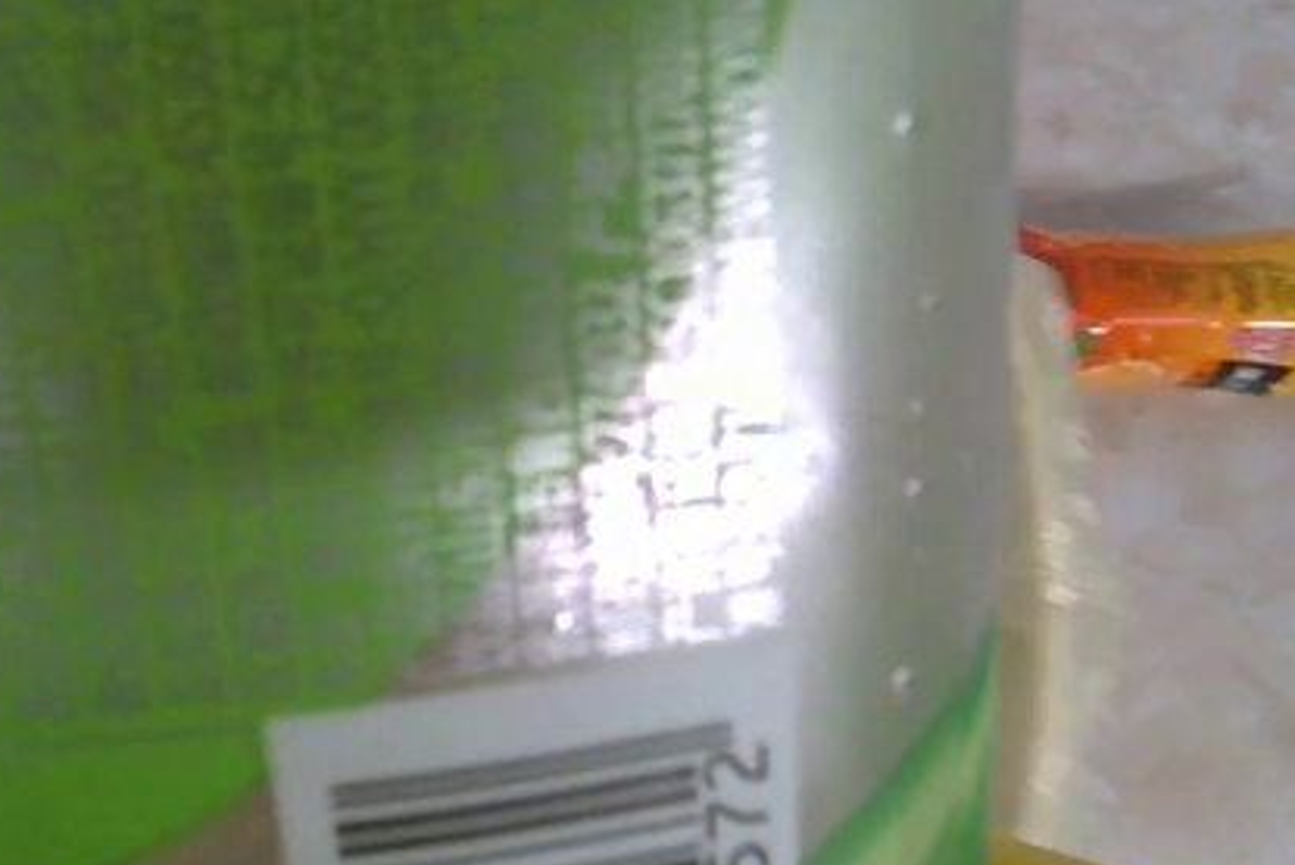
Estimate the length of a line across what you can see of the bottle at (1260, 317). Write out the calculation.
True size ≈ 5.7 cm
Opposite edges: (1260, 233), (1261, 392)
Size in the image = √((1261 − 1260)² + (392 − 233)²) = 159 px
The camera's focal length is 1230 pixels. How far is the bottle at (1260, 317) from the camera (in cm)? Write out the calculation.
Depth = focal length × true size ÷ size in the image = 1230 × 5.7 ÷ 159 = 44.1 cm
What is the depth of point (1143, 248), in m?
0.44
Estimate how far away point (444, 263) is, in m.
0.05
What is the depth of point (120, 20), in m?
0.05
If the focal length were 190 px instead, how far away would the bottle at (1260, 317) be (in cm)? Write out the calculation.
Depth = focal length × true size ÷ size in the image = 190 × 5.7 ÷ 159 = 6.8 cm
